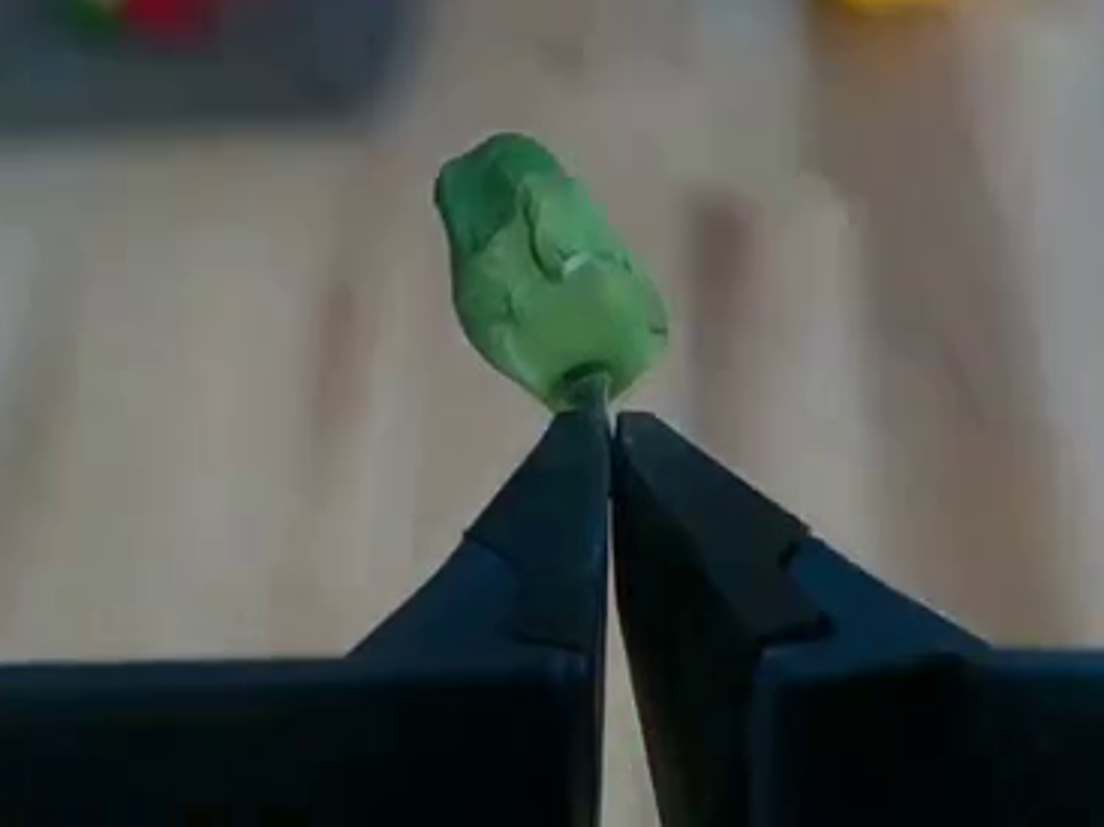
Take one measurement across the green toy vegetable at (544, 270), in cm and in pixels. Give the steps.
Physical size ≈ 2.2 cm
Opposite edges: (464, 329), (605, 226)
Size in pixels = √((605 − 464)² + (329 − 226)²) = 175 px
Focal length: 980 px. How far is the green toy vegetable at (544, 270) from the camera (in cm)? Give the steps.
Distance from the camera = focal length × physical size / size in pixels = 980 × 2.2 / 175 = 12.3 cm
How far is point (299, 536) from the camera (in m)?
0.257
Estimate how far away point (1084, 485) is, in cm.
21.4
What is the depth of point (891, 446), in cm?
22.7
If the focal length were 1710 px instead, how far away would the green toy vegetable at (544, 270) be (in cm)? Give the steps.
Distance from the camera = focal length × physical size / size in pixels = 1710 × 2.2 / 175 = 21.5 cm
